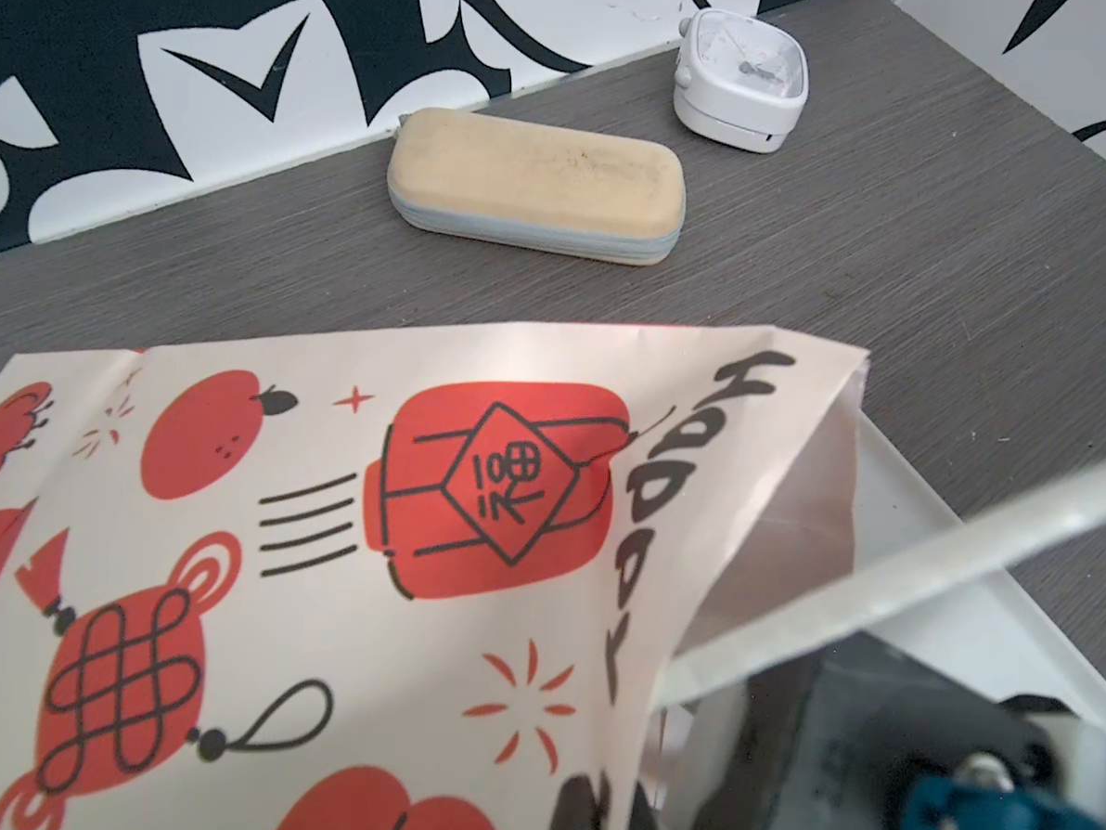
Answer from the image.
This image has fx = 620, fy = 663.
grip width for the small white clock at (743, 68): 91 millimeters
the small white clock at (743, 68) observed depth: 437 millimeters
